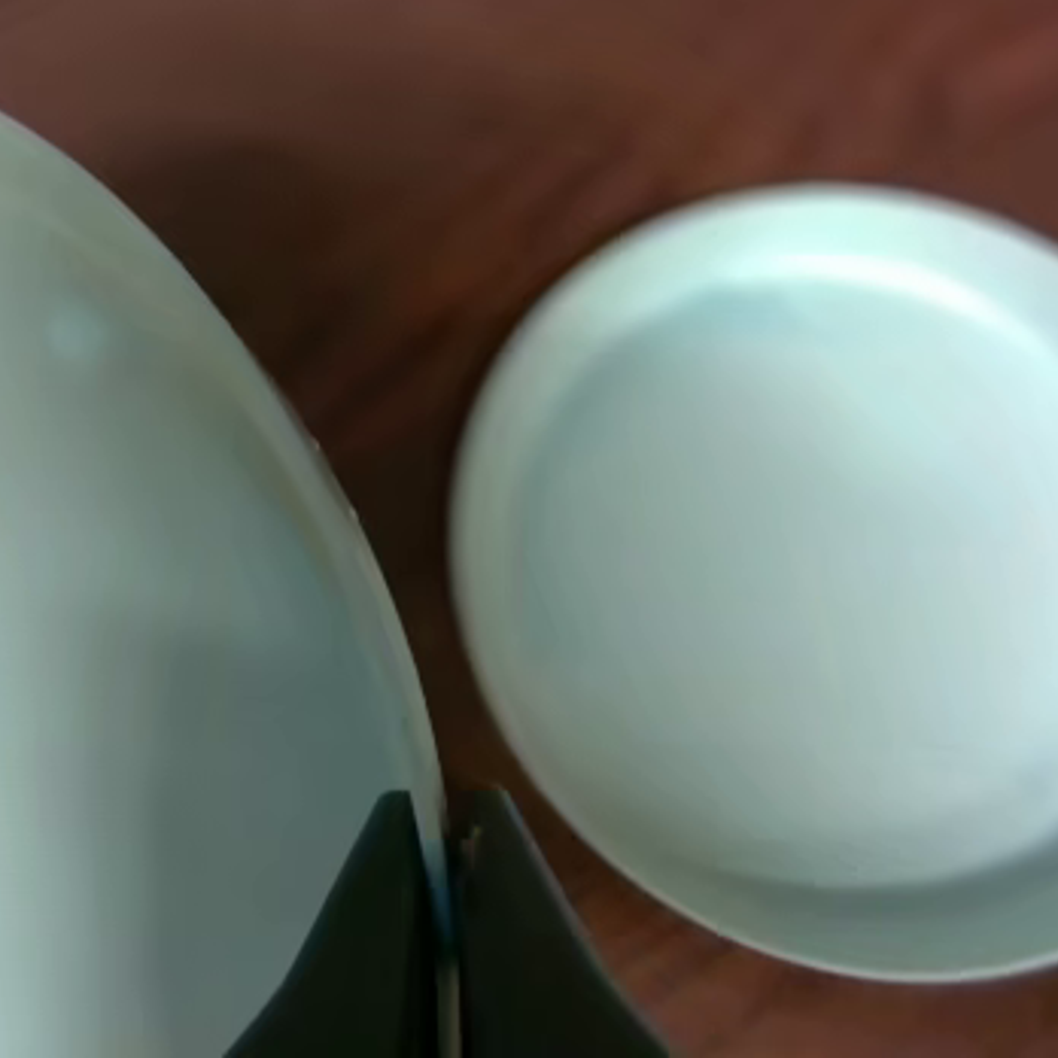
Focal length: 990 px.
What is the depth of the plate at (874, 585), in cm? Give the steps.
Real size ≈ 18.8 cm
Edges: (875, 190), (875, 977)
Apparent size = 977 − 190 = 787 px
Distance from the camera = focal length × real size / apparent size = 990 × 18.8 / 787 = 23.6 cm
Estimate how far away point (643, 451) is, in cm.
25.7
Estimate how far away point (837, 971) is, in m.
0.207
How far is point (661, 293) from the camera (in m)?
0.262
